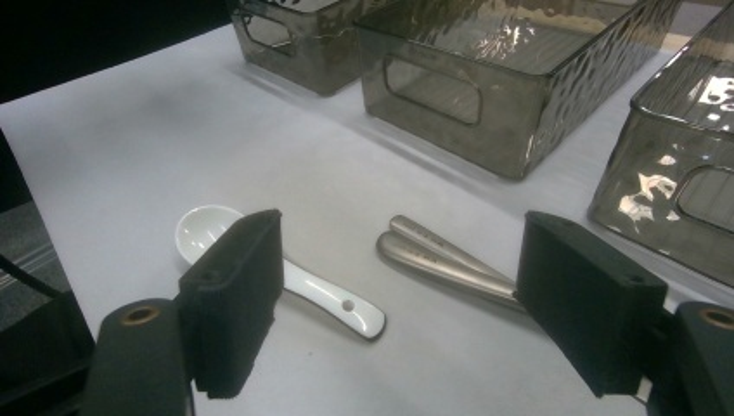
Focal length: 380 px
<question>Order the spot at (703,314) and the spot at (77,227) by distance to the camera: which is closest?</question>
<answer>the spot at (703,314)</answer>
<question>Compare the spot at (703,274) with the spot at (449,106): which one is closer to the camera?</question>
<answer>the spot at (703,274)</answer>
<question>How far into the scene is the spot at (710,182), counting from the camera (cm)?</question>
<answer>23.3 cm</answer>
